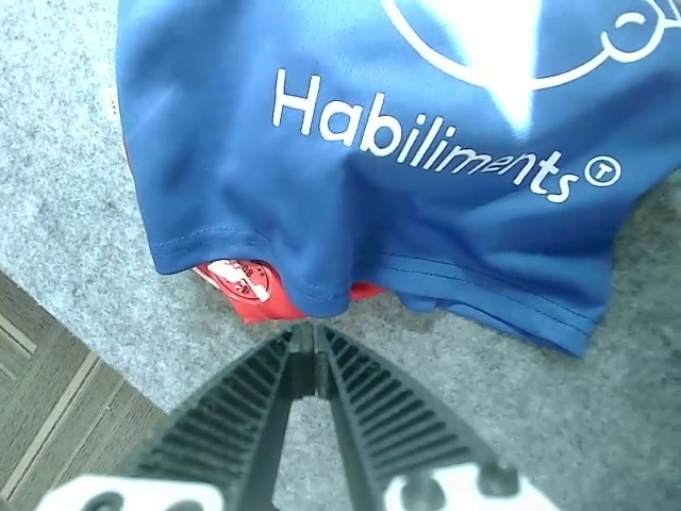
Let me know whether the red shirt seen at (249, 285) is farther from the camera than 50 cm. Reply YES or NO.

NO

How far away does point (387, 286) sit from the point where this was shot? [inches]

8.7

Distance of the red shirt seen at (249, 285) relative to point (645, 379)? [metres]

0.192

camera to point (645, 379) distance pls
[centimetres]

22.3

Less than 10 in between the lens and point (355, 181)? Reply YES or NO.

YES

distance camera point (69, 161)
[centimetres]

28.3

